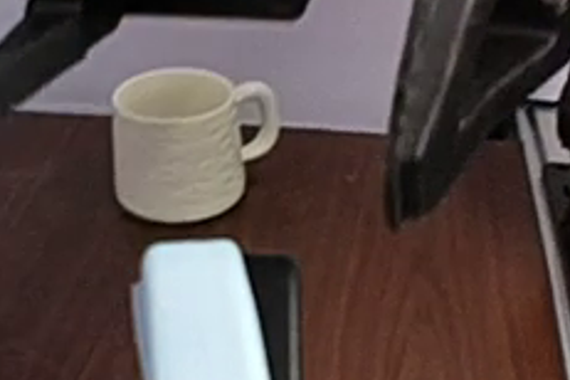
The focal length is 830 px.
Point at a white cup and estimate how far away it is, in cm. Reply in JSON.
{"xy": [181, 159], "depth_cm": 58.7}
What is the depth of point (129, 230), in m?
0.61
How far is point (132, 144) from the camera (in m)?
0.59
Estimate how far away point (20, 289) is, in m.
0.55
